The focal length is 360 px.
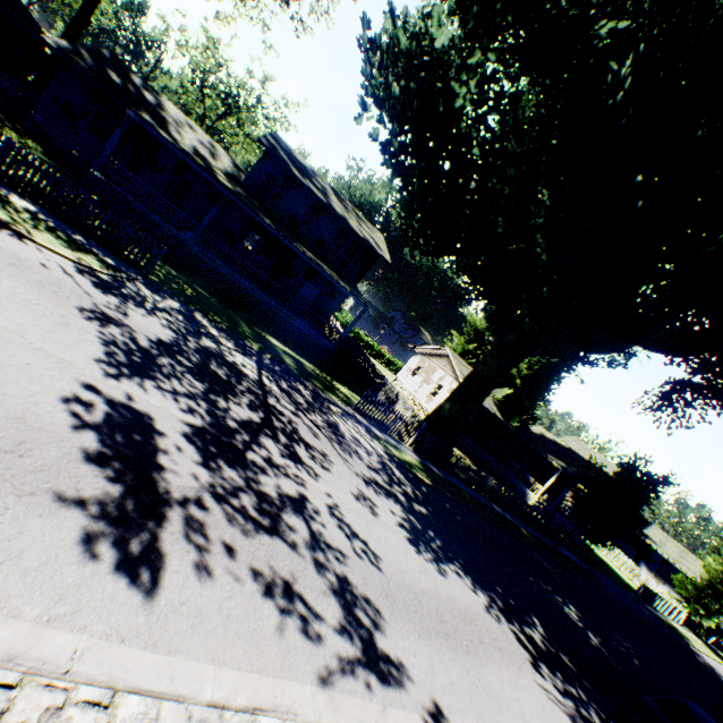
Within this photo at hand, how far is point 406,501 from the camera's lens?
12.2 meters

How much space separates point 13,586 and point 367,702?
4347mm

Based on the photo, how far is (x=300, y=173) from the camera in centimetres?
2383

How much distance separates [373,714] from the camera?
4.70 metres

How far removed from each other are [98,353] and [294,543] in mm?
5358

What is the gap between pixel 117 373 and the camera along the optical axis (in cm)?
712

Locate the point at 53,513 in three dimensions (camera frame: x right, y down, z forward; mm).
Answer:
(-3459, 1714, 4072)

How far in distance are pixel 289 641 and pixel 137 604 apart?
2012mm

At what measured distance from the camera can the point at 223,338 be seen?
13.2 metres

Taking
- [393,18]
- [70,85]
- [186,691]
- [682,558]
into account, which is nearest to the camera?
[186,691]

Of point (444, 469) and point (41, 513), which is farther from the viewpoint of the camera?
point (444, 469)

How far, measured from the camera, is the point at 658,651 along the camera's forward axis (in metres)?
19.4

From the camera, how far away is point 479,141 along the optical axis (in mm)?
12943

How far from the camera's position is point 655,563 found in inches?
1710

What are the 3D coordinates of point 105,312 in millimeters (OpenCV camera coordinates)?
(-6258, -1202, 8873)

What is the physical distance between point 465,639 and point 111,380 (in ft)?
29.0

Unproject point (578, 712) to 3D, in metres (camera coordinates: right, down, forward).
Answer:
(5.01, 8.11, 8.38)

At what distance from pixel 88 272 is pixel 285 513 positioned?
8.77 m

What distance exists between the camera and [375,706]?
4822 mm

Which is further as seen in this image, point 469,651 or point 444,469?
point 444,469

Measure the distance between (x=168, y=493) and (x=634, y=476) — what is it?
23.3m

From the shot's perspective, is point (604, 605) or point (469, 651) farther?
point (604, 605)

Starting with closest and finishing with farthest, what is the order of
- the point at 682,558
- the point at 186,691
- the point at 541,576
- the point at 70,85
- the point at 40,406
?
the point at 186,691 → the point at 40,406 → the point at 541,576 → the point at 70,85 → the point at 682,558
